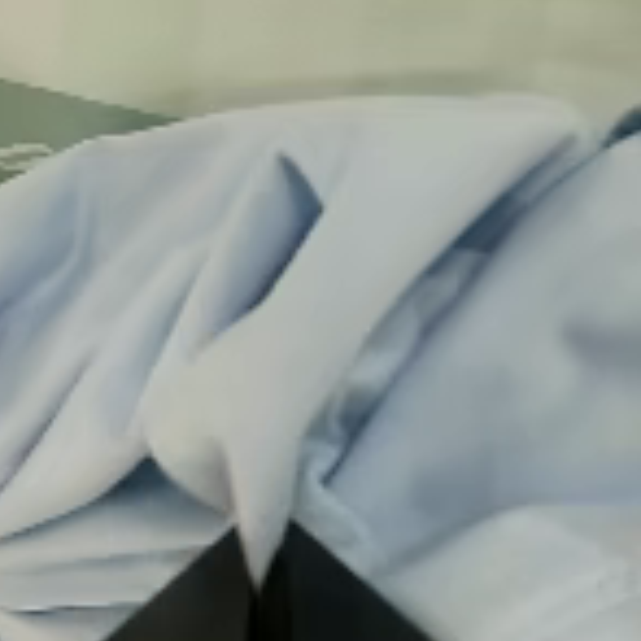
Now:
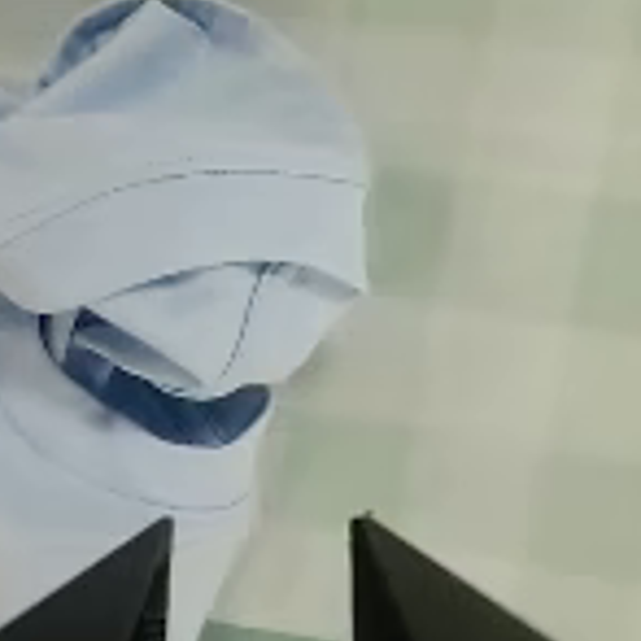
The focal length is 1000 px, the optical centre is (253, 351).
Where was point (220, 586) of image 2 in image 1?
out of view
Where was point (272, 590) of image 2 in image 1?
out of view
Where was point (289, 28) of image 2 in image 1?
out of view
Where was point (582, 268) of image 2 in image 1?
out of view
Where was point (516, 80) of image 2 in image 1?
out of view
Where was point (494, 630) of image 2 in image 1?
on the gripper
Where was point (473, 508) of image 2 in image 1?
out of view
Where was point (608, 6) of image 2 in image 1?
out of view
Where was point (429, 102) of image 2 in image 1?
out of view
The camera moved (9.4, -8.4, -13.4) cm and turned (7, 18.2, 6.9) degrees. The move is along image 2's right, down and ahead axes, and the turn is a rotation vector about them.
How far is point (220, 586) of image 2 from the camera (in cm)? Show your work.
In image 1: out of view, so can't triangulate
Estimated depth ≈ 34.6 cm
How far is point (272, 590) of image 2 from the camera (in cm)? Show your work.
In image 1: out of view, so can't triangulate
Estimated depth ≈ 34.4 cm
